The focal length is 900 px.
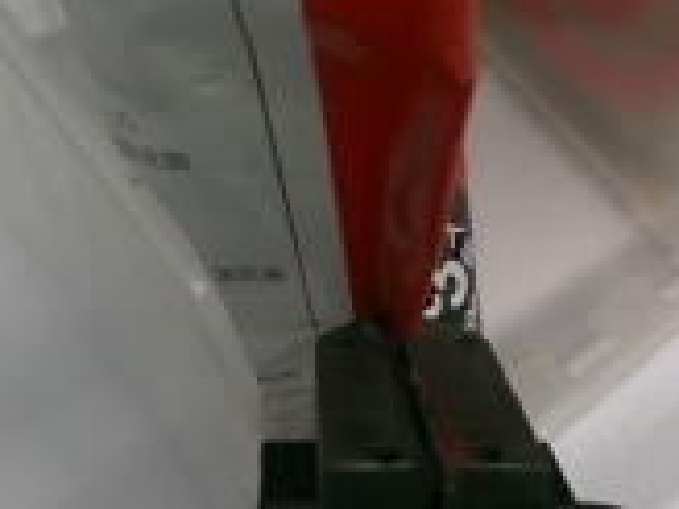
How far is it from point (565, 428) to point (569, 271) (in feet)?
0.11

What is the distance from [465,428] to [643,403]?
107 millimetres

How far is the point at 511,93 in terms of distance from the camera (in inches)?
8.07

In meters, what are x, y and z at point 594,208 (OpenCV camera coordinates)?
(0.054, -0.009, 0.194)

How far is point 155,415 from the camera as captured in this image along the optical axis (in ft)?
0.52

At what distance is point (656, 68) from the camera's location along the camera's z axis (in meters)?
0.17

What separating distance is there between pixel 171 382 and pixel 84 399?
1.8 centimetres

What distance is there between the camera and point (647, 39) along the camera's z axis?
0.17 m

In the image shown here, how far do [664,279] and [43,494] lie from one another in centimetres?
13.0

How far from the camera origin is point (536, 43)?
0.20 meters

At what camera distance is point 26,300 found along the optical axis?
0.17 metres

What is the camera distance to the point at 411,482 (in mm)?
77

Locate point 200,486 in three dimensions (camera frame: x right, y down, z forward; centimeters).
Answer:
(-2.4, 4.1, 15.3)

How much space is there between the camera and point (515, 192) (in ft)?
0.63
